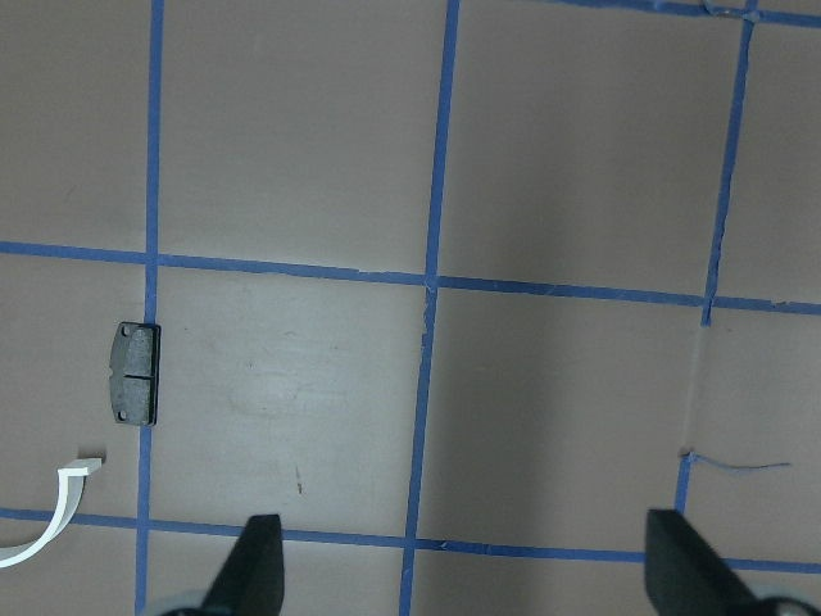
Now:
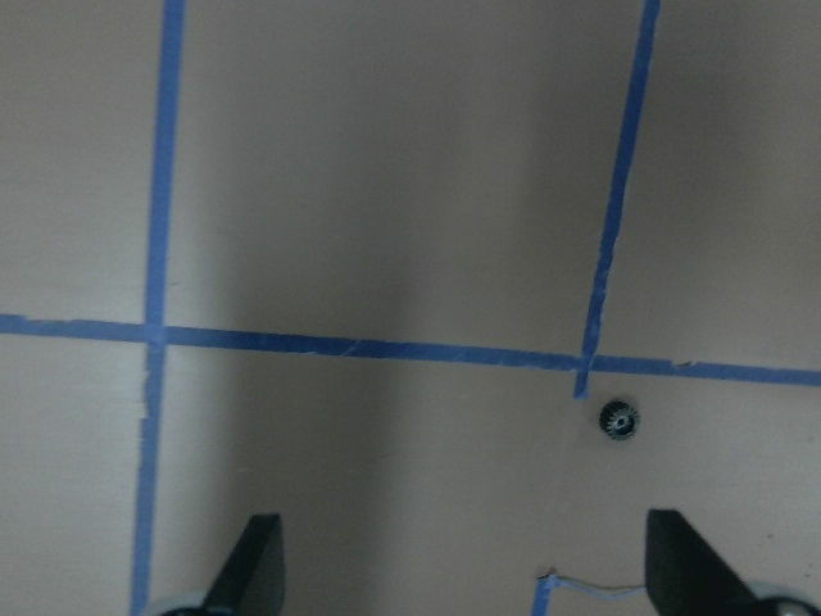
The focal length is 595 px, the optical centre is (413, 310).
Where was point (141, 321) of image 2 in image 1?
[423, 272]
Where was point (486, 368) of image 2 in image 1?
[640, 304]
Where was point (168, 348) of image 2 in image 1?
[439, 290]
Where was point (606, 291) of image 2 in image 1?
[722, 252]
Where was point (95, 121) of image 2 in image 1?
[404, 154]
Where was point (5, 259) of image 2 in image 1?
[350, 236]
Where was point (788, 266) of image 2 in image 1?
out of view
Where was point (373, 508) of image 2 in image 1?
[564, 400]
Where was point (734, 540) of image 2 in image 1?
out of view
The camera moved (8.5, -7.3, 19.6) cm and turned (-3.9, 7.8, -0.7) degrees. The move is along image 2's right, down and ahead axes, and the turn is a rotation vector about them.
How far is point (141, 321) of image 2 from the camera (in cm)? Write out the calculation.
Match in image 1: (423, 272)
Lens distortion: small
Without the rotation = (423, 272) rotated by (3.9, -7.8, 0.7) degrees = (342, 230)
Parallax in x = 342 - 141 = 201 px
Pixels from centre = 342 - 413 = -71 px
Depth = (focal length * move right - pixels from centre * move ahead) / parallax = (595 * 8.5 - (-71) * 19.6) / 201 = (5057.5 - (-1391.6)) / 201 = 6449.1 / 201 = 32.1 cm
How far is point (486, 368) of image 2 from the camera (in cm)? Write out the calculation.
Match in image 1: (640, 304)
Lens distortion: small
Without the rotation = (640, 304) rotated by (3.9, -7.8, 0.7) degrees = (552, 267)
Parallax in y = 267 - 368 = -101 px
Pixels from centre = 267 - 310 = -43 px
Depth = (focal length * move down - pixels from centre * move ahead) / parallax = (595 * (-7.3) - (-43) * 19.6) / (-101) = (-4343.5 - (-842.8)) / (-101) = -3500.7 / (-101) = 34.7 cm
